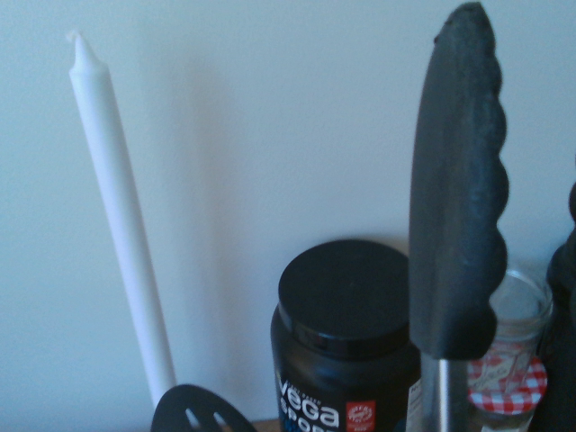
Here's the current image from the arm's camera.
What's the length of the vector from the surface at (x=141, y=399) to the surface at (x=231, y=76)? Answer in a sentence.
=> The distance is about 34.6 centimeters.
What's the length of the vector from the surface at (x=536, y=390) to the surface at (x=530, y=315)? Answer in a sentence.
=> The distance is about 8.2 centimeters.
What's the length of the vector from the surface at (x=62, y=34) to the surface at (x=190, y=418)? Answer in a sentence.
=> The distance is about 24.9 centimeters.
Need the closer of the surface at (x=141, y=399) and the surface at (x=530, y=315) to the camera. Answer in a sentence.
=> I'd say the surface at (x=530, y=315).
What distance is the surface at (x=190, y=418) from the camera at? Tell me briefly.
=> Approximately 31.2 centimeters.
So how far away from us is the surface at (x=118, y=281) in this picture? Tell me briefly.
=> Around 46.4 centimeters.
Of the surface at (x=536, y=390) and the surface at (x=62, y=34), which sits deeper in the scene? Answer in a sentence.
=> The farther one is the surface at (x=536, y=390).
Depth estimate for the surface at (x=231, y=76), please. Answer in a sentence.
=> It's 37.7 centimeters away.
